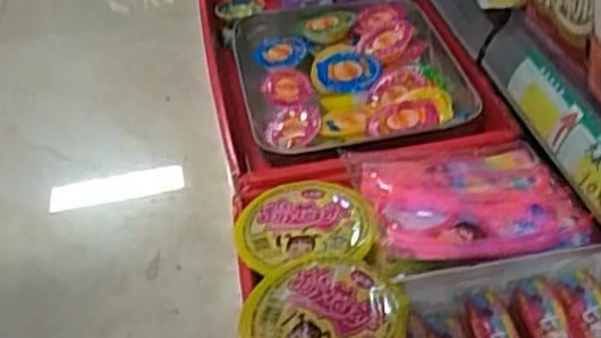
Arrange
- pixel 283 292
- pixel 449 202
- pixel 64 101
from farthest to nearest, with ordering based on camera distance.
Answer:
pixel 64 101 > pixel 449 202 > pixel 283 292

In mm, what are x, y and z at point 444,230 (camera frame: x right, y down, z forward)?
(95, 40, 491)

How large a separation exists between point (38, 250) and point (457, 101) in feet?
1.308

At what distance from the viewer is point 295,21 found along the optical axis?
79.1 centimetres

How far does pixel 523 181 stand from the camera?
0.525 m

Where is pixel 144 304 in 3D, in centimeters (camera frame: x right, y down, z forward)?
(-12.8, 11.2, 62.1)

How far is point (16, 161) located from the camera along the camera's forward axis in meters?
0.819

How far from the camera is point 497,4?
0.566m

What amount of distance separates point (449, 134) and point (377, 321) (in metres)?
0.232

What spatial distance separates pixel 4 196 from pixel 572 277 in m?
0.558

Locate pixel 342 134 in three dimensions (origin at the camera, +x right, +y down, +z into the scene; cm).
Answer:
(3.7, -3.1, 65.4)

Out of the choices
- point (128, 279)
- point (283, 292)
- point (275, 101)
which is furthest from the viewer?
point (275, 101)

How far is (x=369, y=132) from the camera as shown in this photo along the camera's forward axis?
64.9 cm

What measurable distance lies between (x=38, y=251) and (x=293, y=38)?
32.3 cm

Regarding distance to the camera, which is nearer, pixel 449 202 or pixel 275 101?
pixel 449 202

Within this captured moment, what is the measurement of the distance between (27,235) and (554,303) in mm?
480

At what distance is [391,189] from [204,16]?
44.6 cm

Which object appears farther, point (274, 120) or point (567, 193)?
point (274, 120)

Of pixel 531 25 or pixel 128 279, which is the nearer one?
pixel 531 25

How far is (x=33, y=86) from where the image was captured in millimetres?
950

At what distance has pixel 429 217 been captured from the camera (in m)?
0.489

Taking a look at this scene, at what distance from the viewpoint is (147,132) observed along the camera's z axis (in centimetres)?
82.7

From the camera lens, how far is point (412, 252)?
47.2 cm
